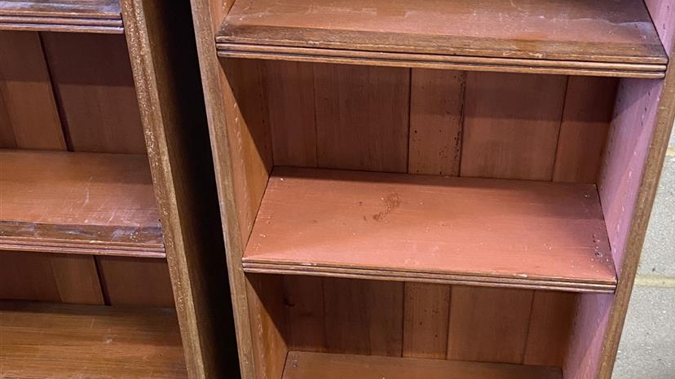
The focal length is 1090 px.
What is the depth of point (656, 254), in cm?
165.5
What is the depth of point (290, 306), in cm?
170.5
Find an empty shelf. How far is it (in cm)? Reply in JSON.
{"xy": [444, 19], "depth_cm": 126.3}
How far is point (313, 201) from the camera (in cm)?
149.4
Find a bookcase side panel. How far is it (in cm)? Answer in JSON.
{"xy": [231, 141], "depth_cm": 130.9}
